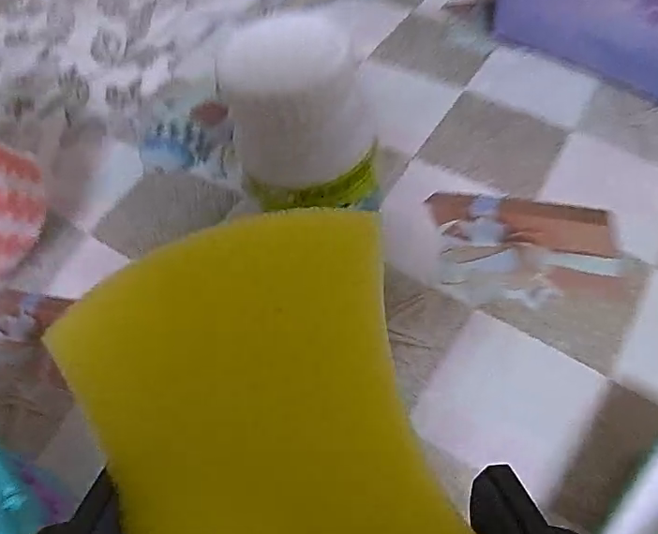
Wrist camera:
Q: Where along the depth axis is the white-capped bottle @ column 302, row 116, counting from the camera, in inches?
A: Looks like 7.8 inches.
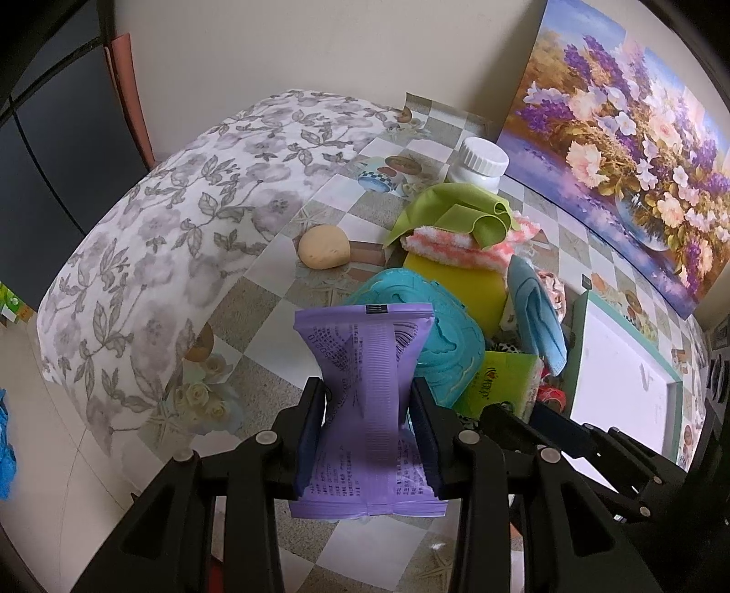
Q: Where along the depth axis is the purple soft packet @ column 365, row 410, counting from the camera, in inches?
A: Looks like 3.4 inches.
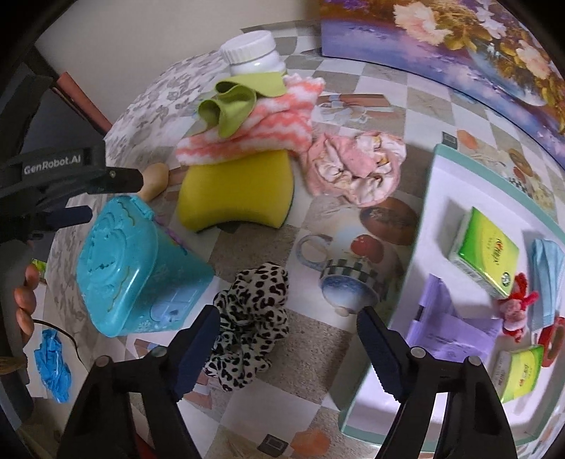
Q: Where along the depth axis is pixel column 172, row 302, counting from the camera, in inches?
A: Looks like 5.3 inches.
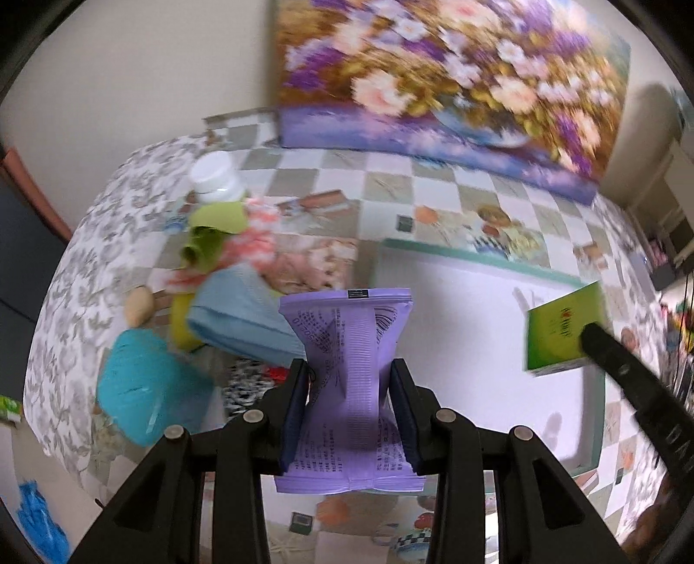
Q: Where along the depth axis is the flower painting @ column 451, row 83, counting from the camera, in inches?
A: Looks like 10.3 inches.
